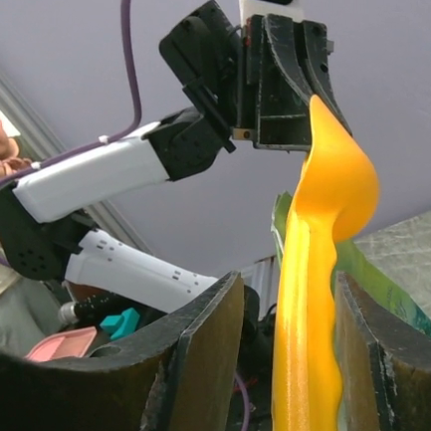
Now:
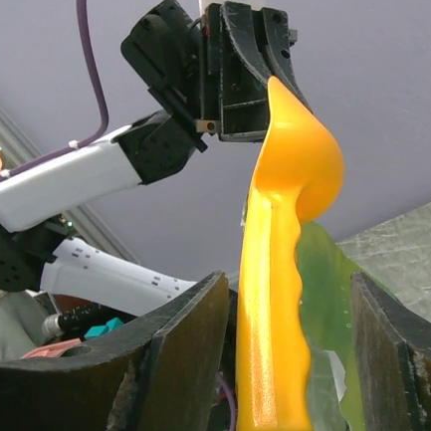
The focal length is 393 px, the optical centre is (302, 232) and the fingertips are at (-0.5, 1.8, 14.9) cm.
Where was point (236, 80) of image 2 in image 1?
[274, 91]
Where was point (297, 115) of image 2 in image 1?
[337, 139]
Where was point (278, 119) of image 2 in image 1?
[319, 143]
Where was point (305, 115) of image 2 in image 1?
[344, 139]
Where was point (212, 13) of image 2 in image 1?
[254, 24]
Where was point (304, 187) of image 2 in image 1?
[340, 212]
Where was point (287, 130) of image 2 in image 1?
[327, 155]
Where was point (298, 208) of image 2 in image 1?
[334, 233]
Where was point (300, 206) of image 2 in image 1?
[336, 230]
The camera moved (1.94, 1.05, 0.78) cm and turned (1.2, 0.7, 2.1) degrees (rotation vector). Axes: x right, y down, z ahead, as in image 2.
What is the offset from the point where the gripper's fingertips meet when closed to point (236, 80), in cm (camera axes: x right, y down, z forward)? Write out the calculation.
Same point in image 1: (274, 91)
Lens distortion: small
Without the rotation = (274, 91) rotated by (-1.2, -0.7, -2.1) degrees = (264, 101)
Parallax in x = 264 - 236 = 28 px
Pixels from centre = 264 - 302 = -38 px
Depth = (focal length × move right - pixels from centre × move ahead) / parallax = (393 × 1.94 - (-38) × 0.78) / 28 = (762.42 - (-29.64)) / 28 = 792.06 / 28 = 28.3 cm
Right of the camera = (x - centre x) × depth / focal length = (236 - 302) × 28.3 / 393 = -4.8 cm
Down from the camera = (y - centre y) × depth / focal length = (80 - 232) × 28.3 / 393 = -10.9 cm
Offset = (right, down, depth) - fingertips = (-4.8, -10.9, 28.3) - (-0.5, 1.8, 14.9) = (-4.3, -12.7, 13.4) cm
Between the fingers? no
